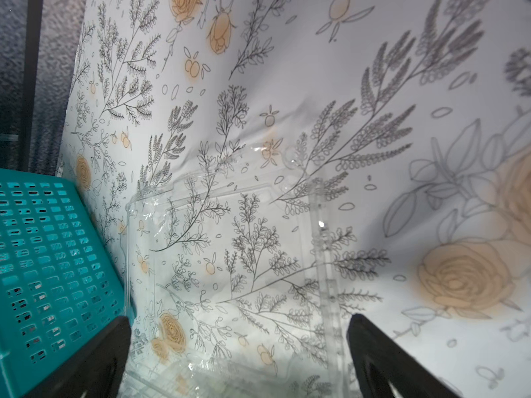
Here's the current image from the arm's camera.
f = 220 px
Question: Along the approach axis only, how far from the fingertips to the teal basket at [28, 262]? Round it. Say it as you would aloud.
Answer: nine centimetres

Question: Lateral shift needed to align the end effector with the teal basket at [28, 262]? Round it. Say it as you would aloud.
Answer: left: nineteen centimetres

